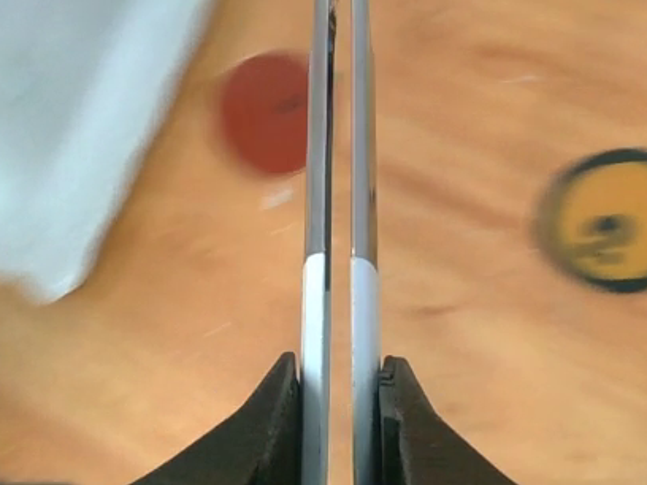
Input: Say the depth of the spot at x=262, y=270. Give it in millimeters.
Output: That's 402 millimeters.
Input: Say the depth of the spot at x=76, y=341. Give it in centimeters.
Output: It's 41.4 centimeters away.
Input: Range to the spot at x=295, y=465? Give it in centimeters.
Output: Roughly 10.4 centimeters.
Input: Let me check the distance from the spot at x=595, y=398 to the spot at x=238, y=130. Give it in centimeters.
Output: Approximately 26.1 centimeters.
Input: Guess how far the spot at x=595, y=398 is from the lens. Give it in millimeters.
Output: 341 millimeters from the camera.
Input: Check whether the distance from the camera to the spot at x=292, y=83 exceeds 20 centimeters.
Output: Yes.
